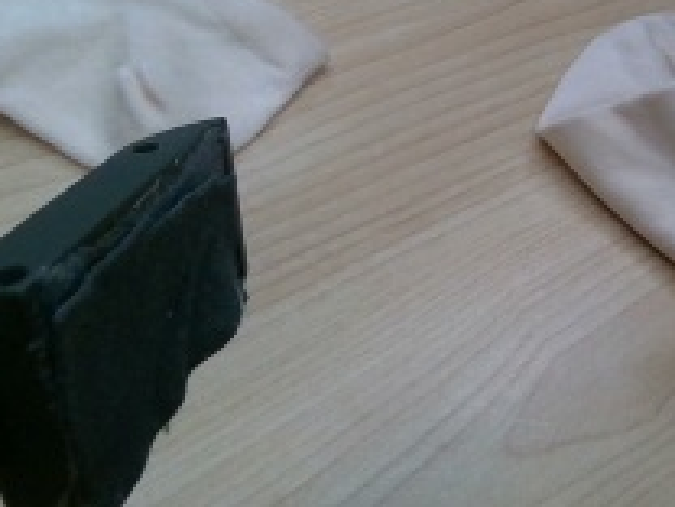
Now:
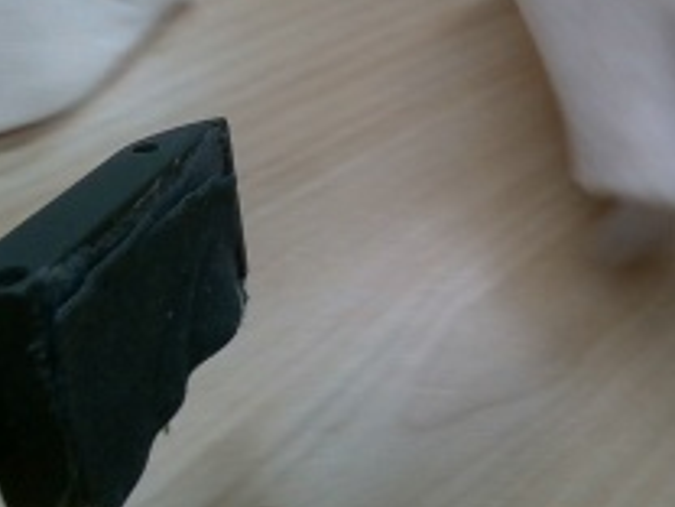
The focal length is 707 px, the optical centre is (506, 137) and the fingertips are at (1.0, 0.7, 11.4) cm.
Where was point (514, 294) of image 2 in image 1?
[605, 342]
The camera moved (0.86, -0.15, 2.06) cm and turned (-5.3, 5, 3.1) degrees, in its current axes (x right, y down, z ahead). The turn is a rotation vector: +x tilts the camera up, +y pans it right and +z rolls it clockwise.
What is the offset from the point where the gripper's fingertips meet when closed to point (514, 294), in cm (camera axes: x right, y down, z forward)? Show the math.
Same point in image 1: (605, 342)
Lens distortion: small
Corrected for the turn = (605, 342) rotated by (5.3, -5, -3.1) degrees = (550, 267)
Shift in x = 550 − 514 = 36 px
Pixels from centre = 550 − 506 = 44 px
Depth = (focal length × move right − pixels from centre × move ahead) / shift = (707 × 0.86 − 44 × 2.06) / 36 = (608.02 − 90.64) / 36 = 517.38 / 36 = 14.4 cm
Right of the camera = (x − centre x) × depth / focal length = (514 − 506) × 14.4 / 707 = 0.2 cm
Down from the camera = (y − centre y) × depth / focal length = (294 − 137) × 14.4 / 707 = 3.2 cm
Offset = (right, down, depth) − fingertips = (0.2, 3.2, 14.4) − (1.0, 0.7, 11.4) = (-0.8, 2.5, 3.0) cm
Would the fingertips close on that exact spot? no
